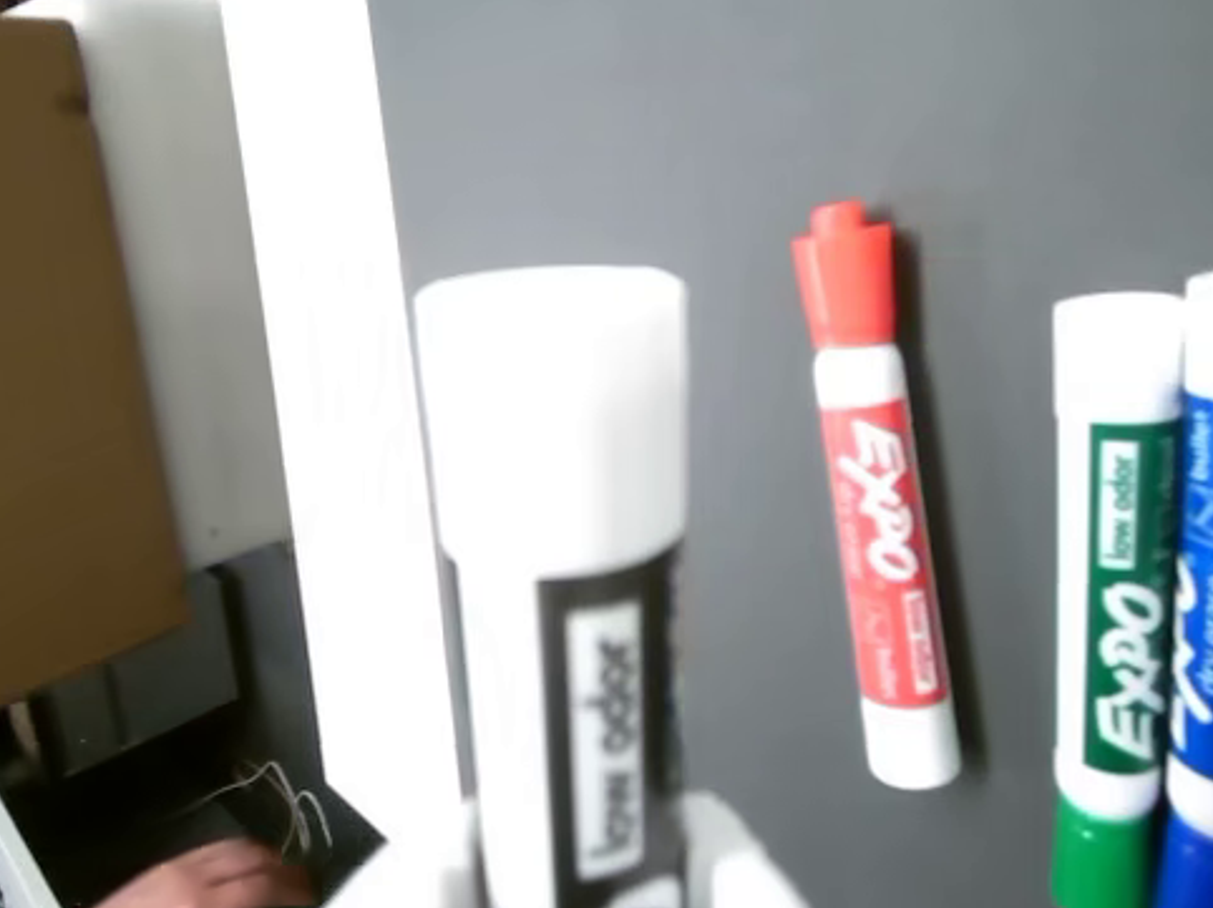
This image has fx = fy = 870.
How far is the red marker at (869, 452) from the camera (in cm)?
18.0
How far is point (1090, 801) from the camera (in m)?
0.156
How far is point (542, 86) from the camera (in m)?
0.245
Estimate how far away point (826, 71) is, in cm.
18.5
